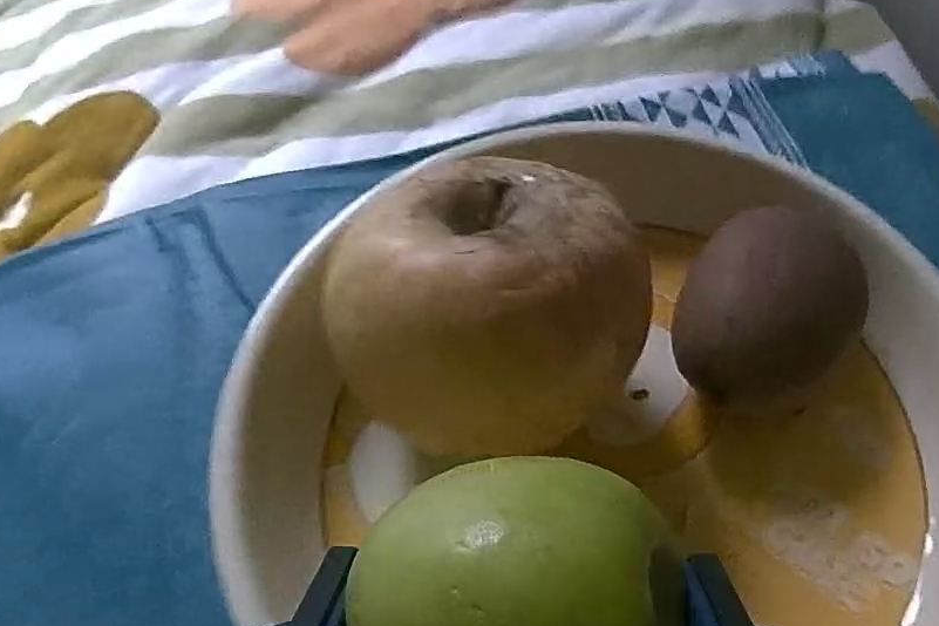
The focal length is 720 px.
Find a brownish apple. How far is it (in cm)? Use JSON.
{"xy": [487, 297], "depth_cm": 13.2}
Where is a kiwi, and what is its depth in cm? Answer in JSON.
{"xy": [774, 297], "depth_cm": 16.6}
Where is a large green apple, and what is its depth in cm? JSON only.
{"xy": [519, 598], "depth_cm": 8.7}
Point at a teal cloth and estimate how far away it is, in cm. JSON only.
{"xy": [18, 423], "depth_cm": 18.6}
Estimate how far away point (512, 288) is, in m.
0.132
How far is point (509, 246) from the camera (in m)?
0.135
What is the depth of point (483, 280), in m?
0.132
